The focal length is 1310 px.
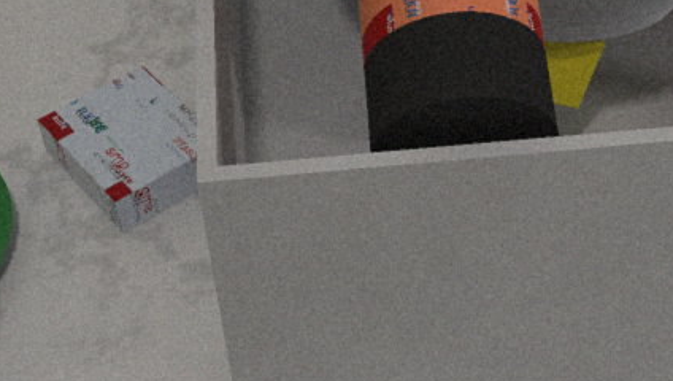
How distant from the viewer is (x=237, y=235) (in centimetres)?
52.0

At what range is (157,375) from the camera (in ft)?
2.114

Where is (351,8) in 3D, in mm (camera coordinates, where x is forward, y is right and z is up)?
(823, 9, 114)

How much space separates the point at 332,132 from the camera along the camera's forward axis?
2.456 ft

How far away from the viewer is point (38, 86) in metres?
0.790

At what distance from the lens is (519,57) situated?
1.670ft

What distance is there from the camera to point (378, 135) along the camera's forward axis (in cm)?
51.4

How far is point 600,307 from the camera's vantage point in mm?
574

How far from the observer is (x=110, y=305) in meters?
0.675

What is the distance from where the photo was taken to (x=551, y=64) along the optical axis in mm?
680
